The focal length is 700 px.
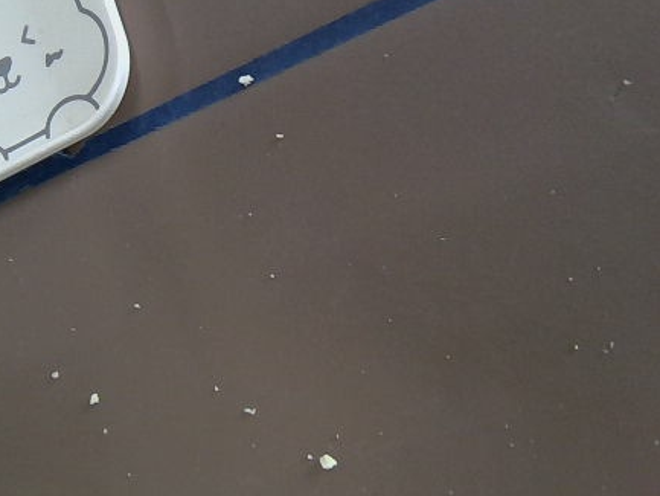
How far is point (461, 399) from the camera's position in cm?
26.9

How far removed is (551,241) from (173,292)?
0.158 meters

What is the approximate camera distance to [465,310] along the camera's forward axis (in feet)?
0.879

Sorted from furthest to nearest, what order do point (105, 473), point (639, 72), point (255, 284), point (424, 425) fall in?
1. point (105, 473)
2. point (255, 284)
3. point (424, 425)
4. point (639, 72)

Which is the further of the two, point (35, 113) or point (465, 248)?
point (35, 113)

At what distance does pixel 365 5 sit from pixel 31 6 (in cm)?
16.3

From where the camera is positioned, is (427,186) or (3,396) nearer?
(427,186)

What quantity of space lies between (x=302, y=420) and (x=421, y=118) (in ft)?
0.426

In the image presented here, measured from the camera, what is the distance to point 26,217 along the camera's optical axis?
0.331 metres

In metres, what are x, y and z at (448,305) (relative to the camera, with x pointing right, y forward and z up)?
(0.045, 0.270, -0.022)

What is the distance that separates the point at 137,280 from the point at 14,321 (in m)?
0.074

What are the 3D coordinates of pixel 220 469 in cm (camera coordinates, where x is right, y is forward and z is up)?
(-4.7, 30.1, -9.5)

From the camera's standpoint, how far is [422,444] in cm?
27.4

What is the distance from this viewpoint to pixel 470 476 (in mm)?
268

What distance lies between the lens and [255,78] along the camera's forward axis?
0.962 ft

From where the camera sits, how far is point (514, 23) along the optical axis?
26.1 centimetres

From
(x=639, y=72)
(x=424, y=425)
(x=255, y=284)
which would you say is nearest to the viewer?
(x=639, y=72)

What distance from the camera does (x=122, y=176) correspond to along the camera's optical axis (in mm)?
314

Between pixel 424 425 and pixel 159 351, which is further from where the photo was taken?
pixel 159 351

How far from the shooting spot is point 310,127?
28.6cm

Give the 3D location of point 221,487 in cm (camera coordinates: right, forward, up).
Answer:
(-4.7, 30.1, -10.3)

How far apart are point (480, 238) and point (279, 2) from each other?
0.126 meters

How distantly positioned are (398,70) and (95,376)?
0.192 metres
